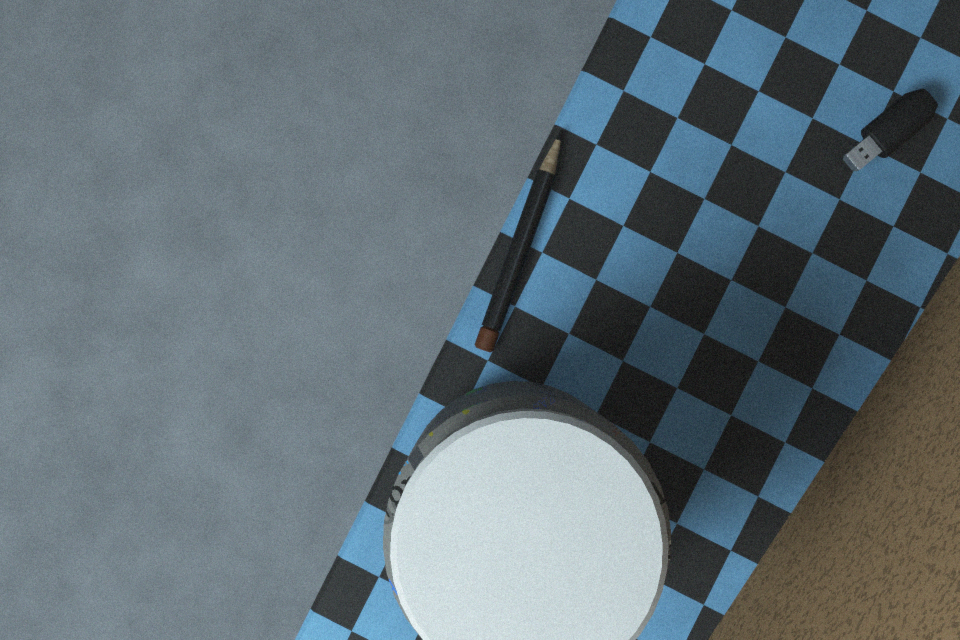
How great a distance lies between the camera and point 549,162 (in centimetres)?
49.3

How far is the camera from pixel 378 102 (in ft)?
4.00

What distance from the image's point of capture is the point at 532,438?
0.37m

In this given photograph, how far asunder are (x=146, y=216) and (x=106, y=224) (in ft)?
0.13

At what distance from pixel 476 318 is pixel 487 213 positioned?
0.73 metres

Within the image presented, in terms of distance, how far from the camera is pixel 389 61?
1.22m

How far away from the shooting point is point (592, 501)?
366mm

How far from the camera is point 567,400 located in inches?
15.44

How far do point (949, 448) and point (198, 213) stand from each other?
93.8 centimetres

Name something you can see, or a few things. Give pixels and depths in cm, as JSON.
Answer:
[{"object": "plug", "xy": [892, 128], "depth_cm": 48.9}, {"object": "jar", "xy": [526, 522], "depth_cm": 36.6}]

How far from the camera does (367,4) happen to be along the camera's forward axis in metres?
1.22

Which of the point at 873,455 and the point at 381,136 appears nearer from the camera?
the point at 873,455

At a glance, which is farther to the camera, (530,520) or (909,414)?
(909,414)

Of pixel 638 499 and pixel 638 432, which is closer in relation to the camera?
pixel 638 499

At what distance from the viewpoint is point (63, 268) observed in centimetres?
121.9

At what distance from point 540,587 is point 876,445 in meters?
0.16

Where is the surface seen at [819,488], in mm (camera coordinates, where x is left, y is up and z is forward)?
(-131, -65, 485)

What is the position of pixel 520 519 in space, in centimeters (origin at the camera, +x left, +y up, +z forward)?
(-1.2, -5.8, 36.6)
